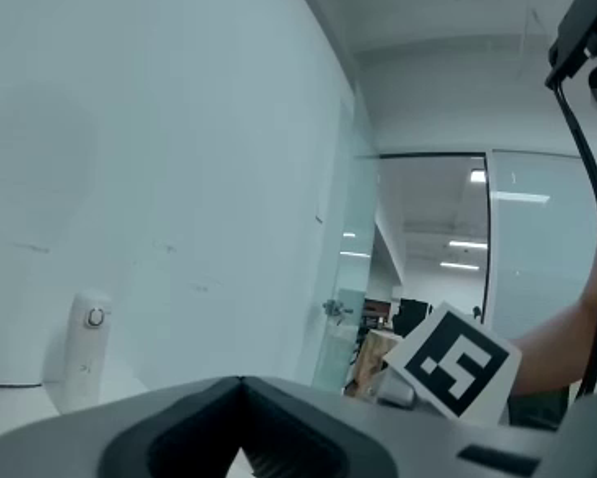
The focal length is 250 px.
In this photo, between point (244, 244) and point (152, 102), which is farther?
point (244, 244)

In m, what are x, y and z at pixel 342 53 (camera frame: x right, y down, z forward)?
(0.429, -1.522, 1.844)

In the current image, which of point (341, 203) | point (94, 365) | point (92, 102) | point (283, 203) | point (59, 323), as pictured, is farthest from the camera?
point (341, 203)

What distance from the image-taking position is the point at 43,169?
0.25 meters

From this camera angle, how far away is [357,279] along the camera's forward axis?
145.1cm

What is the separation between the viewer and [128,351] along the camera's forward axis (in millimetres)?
389

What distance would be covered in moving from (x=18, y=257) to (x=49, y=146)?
188 mm

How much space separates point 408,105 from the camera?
77.77 inches

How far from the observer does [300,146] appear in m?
0.95

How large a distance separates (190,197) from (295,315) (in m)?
0.67

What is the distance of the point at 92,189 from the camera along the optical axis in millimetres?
327

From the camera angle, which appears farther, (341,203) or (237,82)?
(341,203)

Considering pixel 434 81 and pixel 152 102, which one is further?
pixel 434 81

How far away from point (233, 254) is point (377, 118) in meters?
1.94

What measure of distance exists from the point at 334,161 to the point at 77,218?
1.15 m

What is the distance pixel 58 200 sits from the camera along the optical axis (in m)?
0.28

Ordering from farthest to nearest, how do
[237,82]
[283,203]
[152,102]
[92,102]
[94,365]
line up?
1. [283,203]
2. [237,82]
3. [152,102]
4. [92,102]
5. [94,365]

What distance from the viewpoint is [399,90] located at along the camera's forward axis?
6.638 feet

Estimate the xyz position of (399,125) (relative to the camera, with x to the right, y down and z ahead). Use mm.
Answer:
(853, -922, 1966)

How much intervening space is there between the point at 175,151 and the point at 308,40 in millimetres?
965

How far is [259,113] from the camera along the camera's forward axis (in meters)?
0.72

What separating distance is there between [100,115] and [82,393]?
0.47 meters

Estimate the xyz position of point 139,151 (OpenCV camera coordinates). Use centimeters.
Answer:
(-29.9, -17.9, 40.4)
